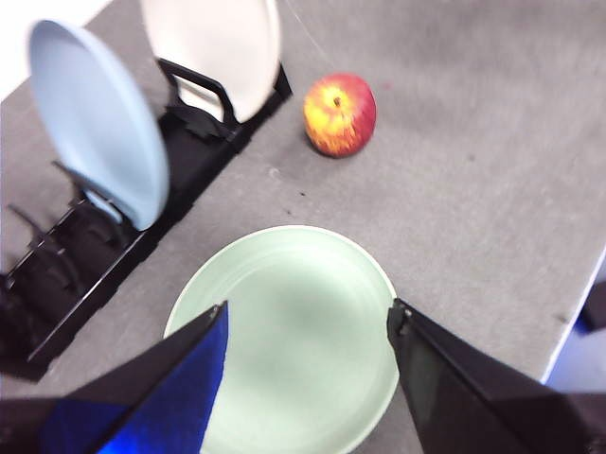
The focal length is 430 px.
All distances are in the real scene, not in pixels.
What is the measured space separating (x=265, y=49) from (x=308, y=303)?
248mm

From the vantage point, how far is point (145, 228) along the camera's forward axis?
16.42 inches

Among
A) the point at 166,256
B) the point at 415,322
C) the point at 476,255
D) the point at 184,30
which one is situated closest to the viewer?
the point at 415,322

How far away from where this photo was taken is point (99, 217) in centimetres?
44.9

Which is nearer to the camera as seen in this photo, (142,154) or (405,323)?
(405,323)

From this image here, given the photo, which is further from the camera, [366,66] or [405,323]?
[366,66]

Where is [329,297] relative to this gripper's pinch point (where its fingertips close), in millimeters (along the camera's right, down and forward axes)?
(17, 33, 235)

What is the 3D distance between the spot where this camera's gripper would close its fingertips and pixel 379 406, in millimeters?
207

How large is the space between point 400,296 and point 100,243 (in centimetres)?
31.6

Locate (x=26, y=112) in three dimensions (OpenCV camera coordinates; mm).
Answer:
(-414, -169, 631)

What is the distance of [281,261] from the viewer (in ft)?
1.295

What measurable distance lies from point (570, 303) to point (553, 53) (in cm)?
26.4

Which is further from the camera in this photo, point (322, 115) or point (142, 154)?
point (322, 115)

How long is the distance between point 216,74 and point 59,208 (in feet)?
0.810

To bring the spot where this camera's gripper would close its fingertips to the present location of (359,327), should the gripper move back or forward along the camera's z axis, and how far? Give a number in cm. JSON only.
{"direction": "forward", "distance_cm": 21.5}

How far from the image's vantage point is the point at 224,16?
17.52 inches

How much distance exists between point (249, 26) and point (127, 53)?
290mm

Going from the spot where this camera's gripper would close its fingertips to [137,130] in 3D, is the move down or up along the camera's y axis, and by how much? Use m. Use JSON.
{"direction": "up", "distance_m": 0.102}

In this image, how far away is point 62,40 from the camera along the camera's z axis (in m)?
0.385

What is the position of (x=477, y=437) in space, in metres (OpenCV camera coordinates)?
(0.031, 0.039, 0.081)

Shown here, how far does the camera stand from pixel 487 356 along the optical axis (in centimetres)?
9.6

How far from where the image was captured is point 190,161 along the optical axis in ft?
1.589

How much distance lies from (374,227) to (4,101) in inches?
24.72

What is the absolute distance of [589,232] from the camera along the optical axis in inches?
13.59

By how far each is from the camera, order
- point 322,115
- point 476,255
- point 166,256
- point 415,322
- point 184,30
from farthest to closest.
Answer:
1. point 184,30
2. point 166,256
3. point 322,115
4. point 476,255
5. point 415,322

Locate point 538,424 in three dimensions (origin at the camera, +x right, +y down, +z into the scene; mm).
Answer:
(33, 29, 63)

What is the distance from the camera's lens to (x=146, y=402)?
80 mm
